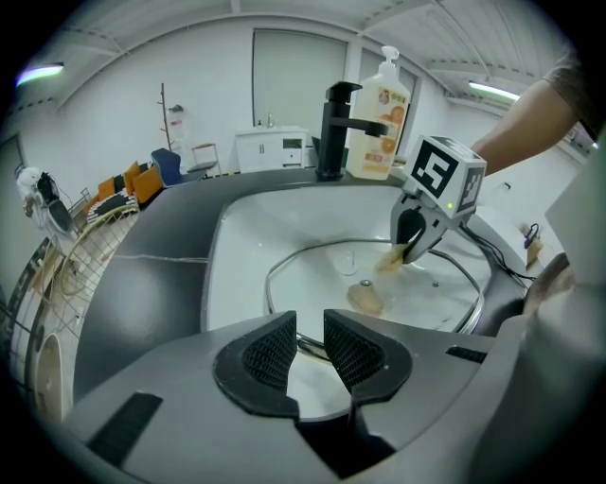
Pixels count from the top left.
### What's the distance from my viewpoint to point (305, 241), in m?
approximately 0.325 meters

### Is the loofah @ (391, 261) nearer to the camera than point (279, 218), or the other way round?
the loofah @ (391, 261)

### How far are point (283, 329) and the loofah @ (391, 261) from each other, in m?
approximately 0.191 meters

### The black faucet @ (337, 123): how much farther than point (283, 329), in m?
approximately 0.131 meters

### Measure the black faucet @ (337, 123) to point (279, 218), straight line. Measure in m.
approximately 0.213 meters

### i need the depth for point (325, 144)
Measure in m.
approximately 0.264 meters

